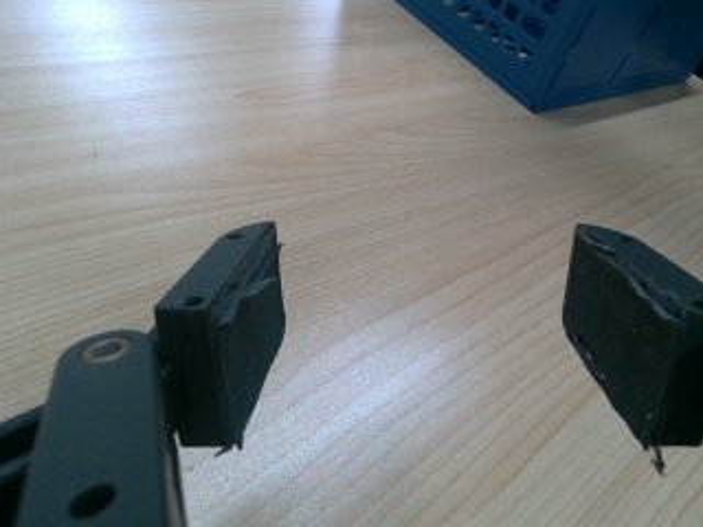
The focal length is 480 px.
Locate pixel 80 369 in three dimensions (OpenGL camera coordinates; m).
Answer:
(-0.038, -0.015, -0.071)

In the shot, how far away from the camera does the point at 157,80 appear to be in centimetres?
26.7

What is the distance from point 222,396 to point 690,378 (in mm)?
73

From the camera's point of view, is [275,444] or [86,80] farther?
[86,80]

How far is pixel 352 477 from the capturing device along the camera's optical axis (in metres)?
0.153

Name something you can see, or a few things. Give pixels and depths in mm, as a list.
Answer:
- blue crate (576,45): 301 mm
- table (392,165): 260 mm

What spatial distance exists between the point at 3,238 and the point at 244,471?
0.125 metres

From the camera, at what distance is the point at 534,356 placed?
19.6cm

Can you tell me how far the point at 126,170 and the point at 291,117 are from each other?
0.092 m

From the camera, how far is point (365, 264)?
0.211 meters

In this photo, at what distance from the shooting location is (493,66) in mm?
351

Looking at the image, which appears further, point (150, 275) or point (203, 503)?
point (150, 275)

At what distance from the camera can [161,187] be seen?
21.7cm

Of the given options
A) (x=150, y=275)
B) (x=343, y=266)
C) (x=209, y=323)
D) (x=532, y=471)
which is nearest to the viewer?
(x=209, y=323)

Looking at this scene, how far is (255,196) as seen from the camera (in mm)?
225

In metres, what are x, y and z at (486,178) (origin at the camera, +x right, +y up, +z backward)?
(0.078, 0.049, -0.270)

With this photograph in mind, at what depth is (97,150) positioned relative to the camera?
0.736ft
